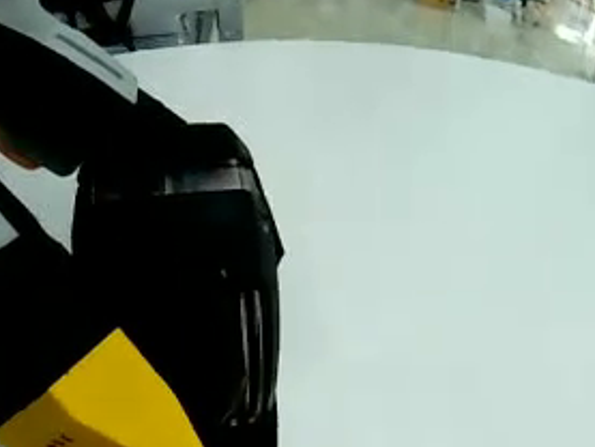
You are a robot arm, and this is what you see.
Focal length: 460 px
If you measured straight from the spot at column 342, row 385 to the round black tape measure case at column 196, row 280 with a ruler, what would you get in millimeters? Roughly is fine. Format: JSON Answer: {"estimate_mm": 81}
In three-dimensional space, how far apart are the spot at column 443, row 286 and the spot at column 329, row 140 in millimeters? Roughly is fine. Format: JSON Answer: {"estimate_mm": 119}
quick q: the spot at column 306, row 437 farther from cam than the spot at column 443, row 286? Format: JSON Answer: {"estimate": false}
Does the gap between the lens and the spot at column 329, row 140 exceed 590 millimeters? Format: JSON Answer: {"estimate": false}
Find the distance between the round black tape measure case at column 196, row 280 and the camera. Answer in millimeters. Roughly is fine. Format: JSON Answer: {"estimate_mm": 97}
Does the spot at column 359, row 261 fall at a range of less than 80 millimeters from the camera? Format: JSON Answer: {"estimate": false}
What is the depth value of the spot at column 44, row 157 in millimeters? Roughly is fine. Format: JSON Answer: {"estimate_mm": 137}
distance camera the spot at column 325, row 426
Answer in millimeters. Roughly is fine. Format: JSON Answer: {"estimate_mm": 140}
